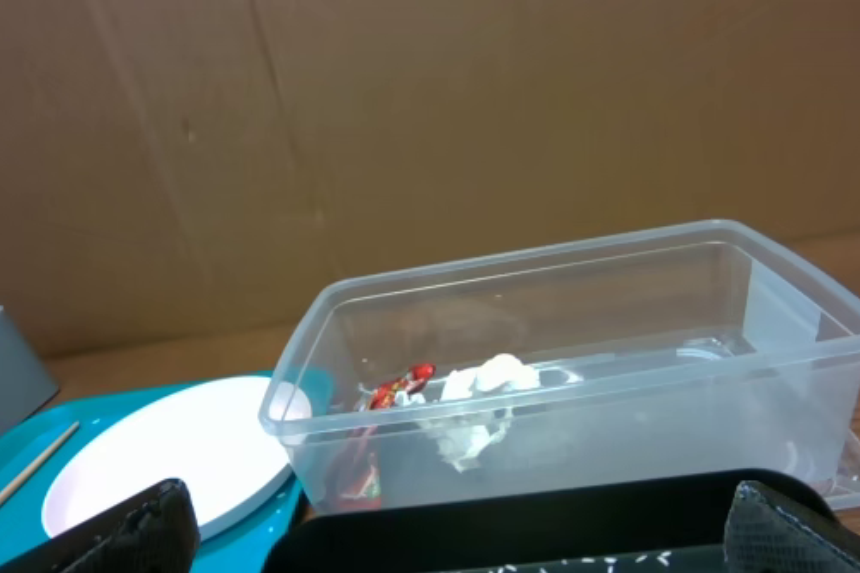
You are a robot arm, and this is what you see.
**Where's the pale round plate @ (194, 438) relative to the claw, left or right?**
Left.

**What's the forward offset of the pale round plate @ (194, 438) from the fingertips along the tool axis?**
11.5 in.

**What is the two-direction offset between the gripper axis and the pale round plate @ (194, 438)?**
8.5 in to the left, then 8.4 in down.

